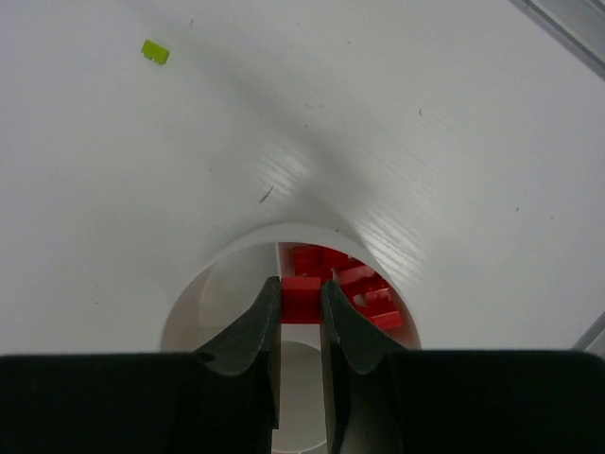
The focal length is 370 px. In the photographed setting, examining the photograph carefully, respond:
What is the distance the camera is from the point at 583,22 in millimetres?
257

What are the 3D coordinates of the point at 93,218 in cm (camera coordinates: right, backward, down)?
(-16.8, -28.7, -1.1)

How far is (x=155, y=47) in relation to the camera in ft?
0.86

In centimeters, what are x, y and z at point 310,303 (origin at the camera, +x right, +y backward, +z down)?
(0.0, -13.7, 2.6)

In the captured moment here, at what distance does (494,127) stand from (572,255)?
4.64 inches

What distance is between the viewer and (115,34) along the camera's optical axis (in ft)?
0.87

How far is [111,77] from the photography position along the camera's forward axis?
10.60 inches

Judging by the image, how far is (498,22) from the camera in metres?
0.26

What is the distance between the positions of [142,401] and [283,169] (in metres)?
0.25

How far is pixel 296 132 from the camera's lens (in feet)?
0.90

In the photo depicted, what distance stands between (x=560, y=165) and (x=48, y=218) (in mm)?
392

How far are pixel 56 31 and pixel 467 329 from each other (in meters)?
0.38

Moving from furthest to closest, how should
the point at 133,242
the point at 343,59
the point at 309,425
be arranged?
1. the point at 133,242
2. the point at 343,59
3. the point at 309,425

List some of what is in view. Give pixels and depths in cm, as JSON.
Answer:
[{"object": "green lego", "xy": [156, 52], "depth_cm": 26.2}, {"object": "red lego", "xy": [301, 299], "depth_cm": 13.7}]

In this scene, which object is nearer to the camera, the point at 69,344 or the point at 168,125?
the point at 168,125

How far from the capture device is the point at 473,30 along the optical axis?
259 mm

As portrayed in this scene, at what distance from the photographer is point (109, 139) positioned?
277 mm

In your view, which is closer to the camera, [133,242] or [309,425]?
[309,425]
